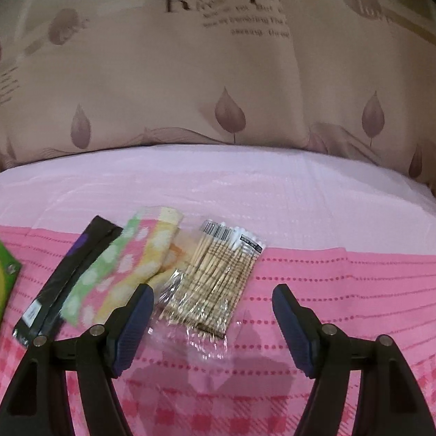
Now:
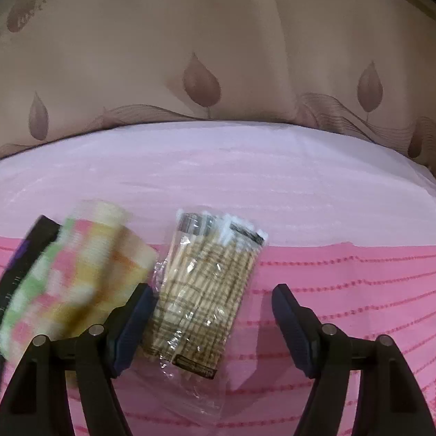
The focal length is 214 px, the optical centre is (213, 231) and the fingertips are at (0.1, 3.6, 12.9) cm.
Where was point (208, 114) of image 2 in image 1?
[233, 139]
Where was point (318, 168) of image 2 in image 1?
[323, 189]
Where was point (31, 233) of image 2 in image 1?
[87, 228]
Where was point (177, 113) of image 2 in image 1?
[208, 137]
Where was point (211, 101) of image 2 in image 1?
[237, 128]
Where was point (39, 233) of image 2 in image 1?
[97, 229]
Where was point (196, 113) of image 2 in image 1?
[223, 138]
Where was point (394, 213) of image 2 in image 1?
[386, 226]
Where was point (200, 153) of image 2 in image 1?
[229, 174]
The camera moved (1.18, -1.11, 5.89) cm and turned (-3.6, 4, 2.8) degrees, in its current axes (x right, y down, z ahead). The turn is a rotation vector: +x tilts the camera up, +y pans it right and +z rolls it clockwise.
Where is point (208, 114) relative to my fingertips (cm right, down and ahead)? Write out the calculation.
Same point in image 1: (233, 139)
Lens distortion: too large to triangulate
Depth by eye ≈ 28.1 cm
Right of the camera ≈ -0.7 cm
Down from the camera ≈ -17.3 cm
From the fingertips = (right, down, depth) - fingertips = (-0.7, -17.3, 28.1) - (0.1, 3.6, 12.9) = (-0.8, -20.9, 15.2) cm
Is that point where the fingertips would close? no
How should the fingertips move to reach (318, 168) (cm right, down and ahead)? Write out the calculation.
Same point in image 1: (323, 189)
Lens distortion: too large to triangulate
Depth by eye ≈ 22.3 cm
Right of the camera ≈ 12.4 cm
Down from the camera ≈ -7.4 cm
From the fingertips = (right, down, depth) - fingertips = (12.4, -7.4, 22.3) - (0.1, 3.6, 12.9) = (12.3, -11.0, 9.4) cm
Is that point where the fingertips would close? no
